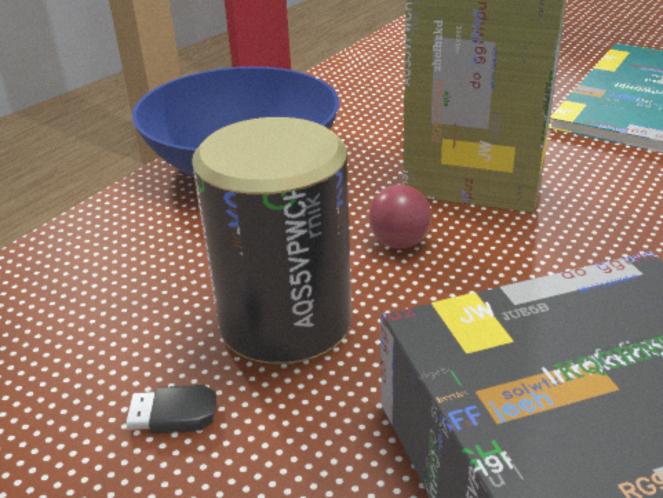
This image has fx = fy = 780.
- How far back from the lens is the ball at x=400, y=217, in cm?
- 47.4 centimeters
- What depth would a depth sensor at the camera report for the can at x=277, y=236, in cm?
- 36.4 centimeters
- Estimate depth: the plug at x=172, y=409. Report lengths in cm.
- 37.7 centimeters
